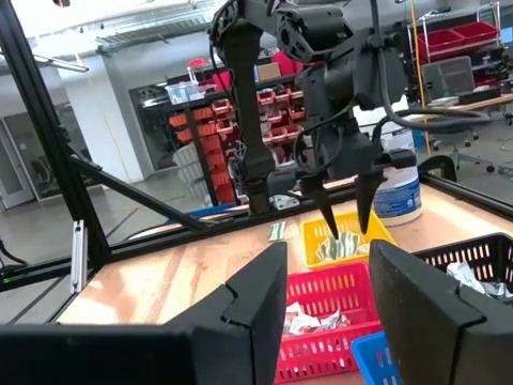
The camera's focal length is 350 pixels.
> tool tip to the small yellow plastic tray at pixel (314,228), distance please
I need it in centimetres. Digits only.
42.8
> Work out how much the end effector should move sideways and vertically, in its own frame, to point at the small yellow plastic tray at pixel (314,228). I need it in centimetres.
2.2 to the right, 18.0 down
